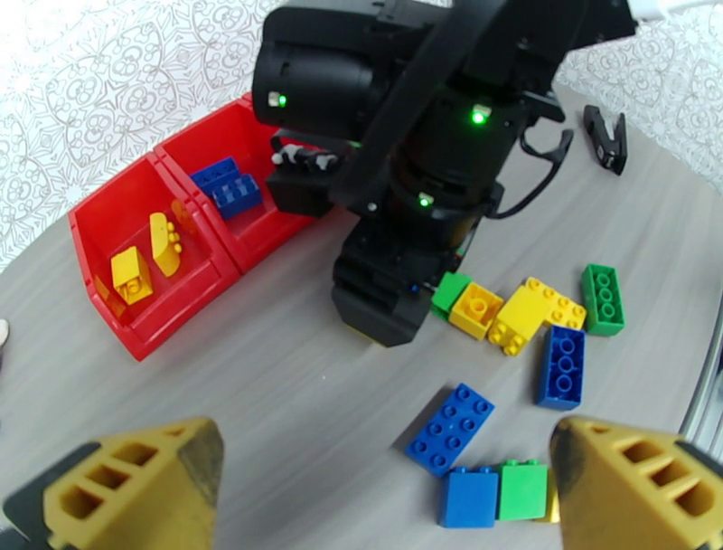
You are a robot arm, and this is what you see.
> Determine if the end effector, advanced 0.4 m along its pointing direction, would still be short of the green brick at (601, 285). Answer yes or no.
No
> How far does the TCP still need to travel forward to reach the level of the yellow brick at (473, 314)? Report lengths in metres. Roughly is fine. Tell me briefly.
Roughly 0.18 m.
> Guess how far the blue lego at (443, 440) is from the lens. Report lengths in metres. Roughly is fine. Tell me briefly.
Close to 0.23 m.
> how far left or right do the fingers have to go to be in line with the green brick at (601, 285)
Report lengths in metres. Roughly is fine. Tell me briefly.
Something like 0.20 m to the right.
> does the tool need to go right to center on the yellow brick at (473, 314)
Answer yes or no.
Yes
